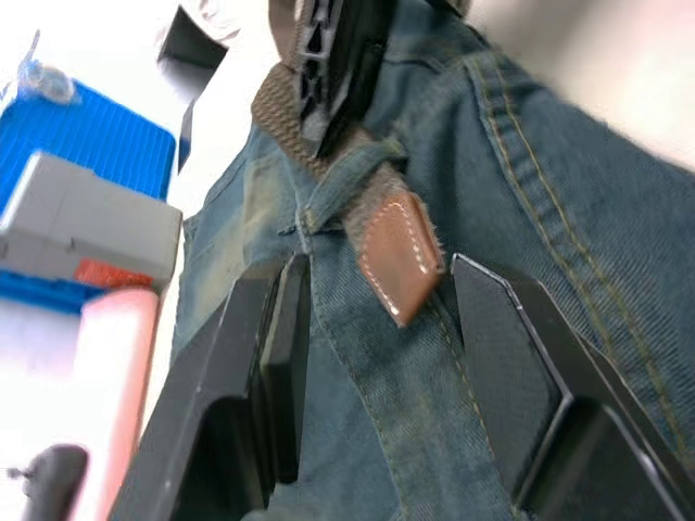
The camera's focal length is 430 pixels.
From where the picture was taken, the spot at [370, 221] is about 0.146 meters away.
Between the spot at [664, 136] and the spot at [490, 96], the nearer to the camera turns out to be the spot at [664, 136].
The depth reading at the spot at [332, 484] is 0.160 meters.
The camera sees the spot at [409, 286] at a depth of 0.124 meters.
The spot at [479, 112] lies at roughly 0.154 meters from the camera.
